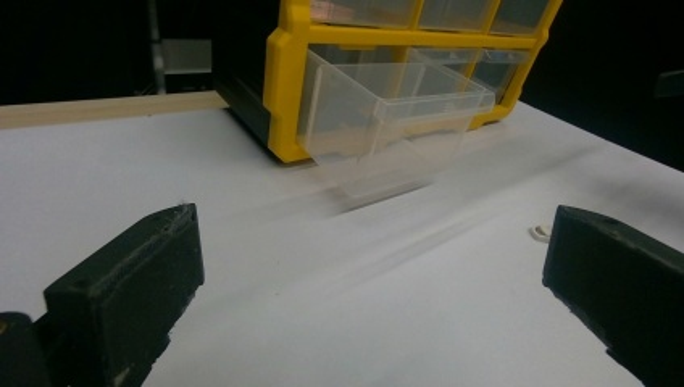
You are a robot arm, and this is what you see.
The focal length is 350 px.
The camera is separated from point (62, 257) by 20 centimetres.
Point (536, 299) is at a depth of 24 centimetres.
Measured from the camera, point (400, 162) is 27 centimetres away.
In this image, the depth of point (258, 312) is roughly 20 centimetres.
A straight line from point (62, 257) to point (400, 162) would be 23 centimetres long.
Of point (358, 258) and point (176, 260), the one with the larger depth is point (358, 258).
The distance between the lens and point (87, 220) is 23 centimetres.
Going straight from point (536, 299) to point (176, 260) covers 25 centimetres.
